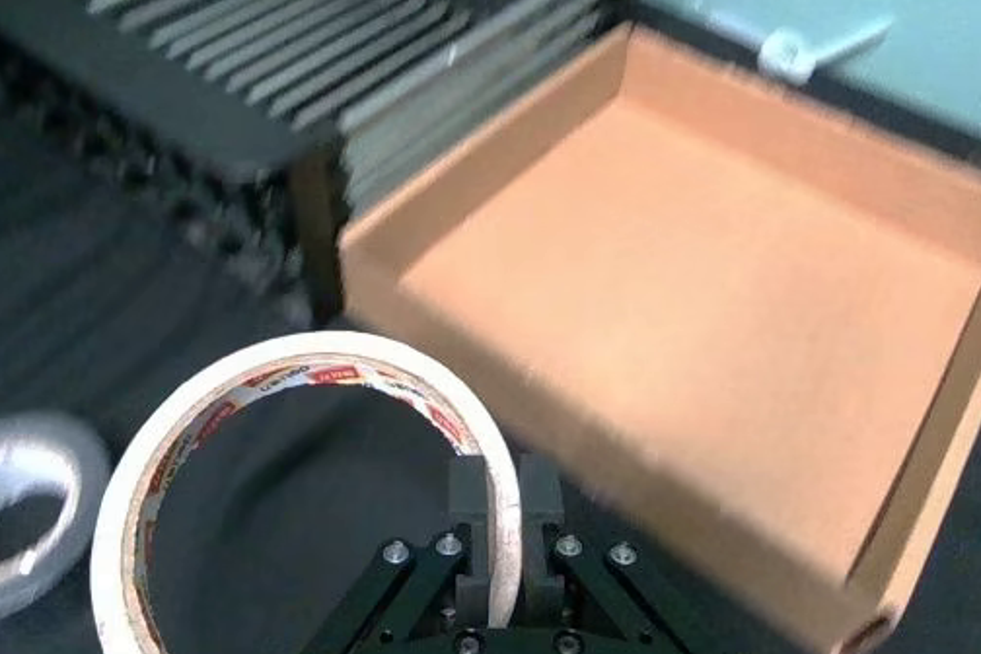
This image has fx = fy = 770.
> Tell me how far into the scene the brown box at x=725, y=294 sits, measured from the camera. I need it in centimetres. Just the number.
31.2
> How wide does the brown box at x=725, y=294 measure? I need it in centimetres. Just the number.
20.3
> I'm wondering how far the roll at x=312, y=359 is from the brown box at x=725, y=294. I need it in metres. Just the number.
0.187
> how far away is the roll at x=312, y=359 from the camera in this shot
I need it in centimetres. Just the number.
19.0
